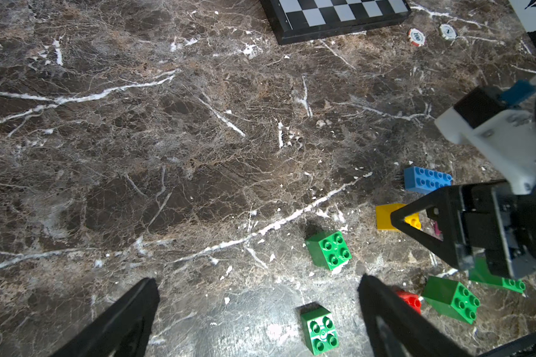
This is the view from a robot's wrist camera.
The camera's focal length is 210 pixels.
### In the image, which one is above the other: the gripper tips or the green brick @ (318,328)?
The gripper tips

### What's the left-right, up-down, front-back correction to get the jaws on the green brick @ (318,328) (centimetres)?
Right: 7.0 cm, down: 16.4 cm, forward: 6.7 cm

